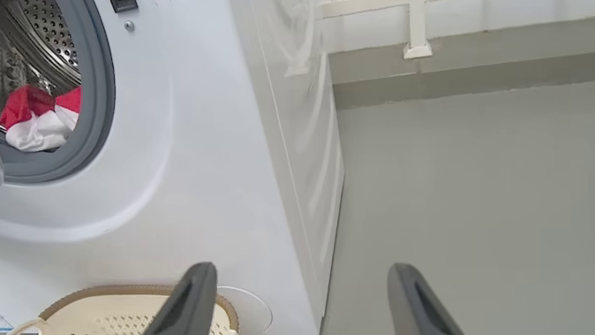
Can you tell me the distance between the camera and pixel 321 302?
23.80 inches

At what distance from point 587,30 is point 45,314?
1.395 metres

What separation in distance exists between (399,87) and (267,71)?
840 mm

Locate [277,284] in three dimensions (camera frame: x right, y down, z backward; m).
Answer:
(-0.026, 0.143, -0.520)

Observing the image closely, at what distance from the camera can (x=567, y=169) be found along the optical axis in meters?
0.834

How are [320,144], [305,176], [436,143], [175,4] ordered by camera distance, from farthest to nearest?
1. [436,143]
2. [320,144]
3. [305,176]
4. [175,4]

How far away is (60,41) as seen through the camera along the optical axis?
819 mm

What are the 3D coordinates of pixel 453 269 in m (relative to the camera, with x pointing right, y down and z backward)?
(0.246, 0.160, -0.675)

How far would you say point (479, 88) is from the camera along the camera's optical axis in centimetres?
117.1

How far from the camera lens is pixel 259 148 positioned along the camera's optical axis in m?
0.421

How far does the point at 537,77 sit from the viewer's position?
1.128 metres

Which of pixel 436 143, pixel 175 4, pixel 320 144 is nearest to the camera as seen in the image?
pixel 175 4

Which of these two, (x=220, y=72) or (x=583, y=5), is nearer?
(x=220, y=72)

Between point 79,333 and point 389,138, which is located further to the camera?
point 389,138

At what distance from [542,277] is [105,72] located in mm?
631

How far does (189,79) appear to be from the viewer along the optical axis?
394 millimetres

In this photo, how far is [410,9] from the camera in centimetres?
125.4

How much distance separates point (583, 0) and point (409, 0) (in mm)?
503

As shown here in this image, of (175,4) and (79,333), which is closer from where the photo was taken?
(175,4)

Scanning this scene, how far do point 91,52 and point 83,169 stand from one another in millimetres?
147

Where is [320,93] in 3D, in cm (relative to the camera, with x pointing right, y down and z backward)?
(3.4, -11.4, -71.5)

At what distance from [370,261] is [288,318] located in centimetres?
22.0

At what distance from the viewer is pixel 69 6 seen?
1.288ft
